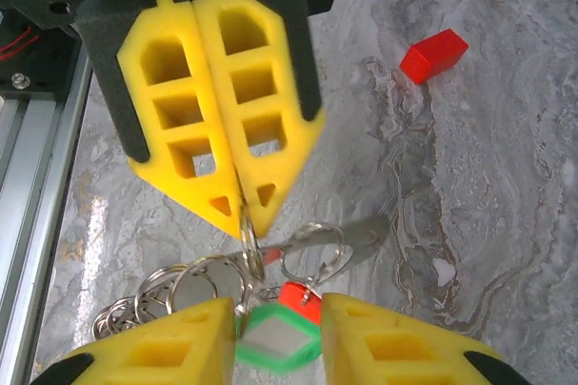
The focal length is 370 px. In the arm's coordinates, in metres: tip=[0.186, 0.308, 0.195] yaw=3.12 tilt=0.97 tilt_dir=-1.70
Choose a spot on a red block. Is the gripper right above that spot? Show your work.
Red block: at (432, 55)
Spot straight below the gripper: (236, 359)
Gap right in the picture: about 0.179 m
Gap up in the picture: about 0.262 m
Picture right, in the arm's axes = (cos(yaw), sin(yaw)) = (cos(3.12), sin(3.12)) = (-1.000, 0.022)
Picture up, in the arm's axes = (-sin(yaw), cos(yaw)) = (-0.022, -1.000)
Move = gap right * picture right + gap up * picture up = 0.179 * (-1.000, 0.022) + 0.262 * (-0.022, -1.000) = (-0.185, -0.258) m
Target = tip + move = (0.186, 0.308) + (-0.185, -0.258) = (0.001, 0.050) m
Distance to move = sqrt((-0.185)^2 + (-0.258)^2) = 0.317 m
Lined up (within 0.02 m)? 0.317 >= 0.02, so no
